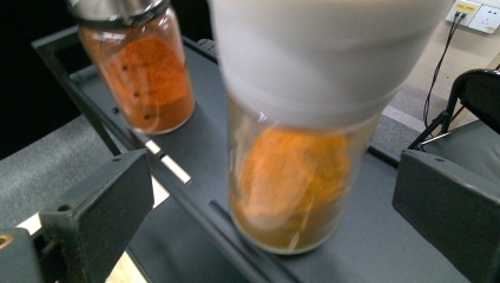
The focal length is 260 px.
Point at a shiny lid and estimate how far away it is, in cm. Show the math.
Position in the image: (102, 13)
Edges: (72, 13), (159, 13)
Span in pixels = 159 - 72 = 87 px
Physical span ≈ 4.9 cm
Distance = focal length * physical span / span in pixels = 260 * 4.9 / 87 = 14.6 cm
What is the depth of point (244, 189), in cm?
12.6
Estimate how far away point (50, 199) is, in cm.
117.3
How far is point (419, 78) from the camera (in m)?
1.424
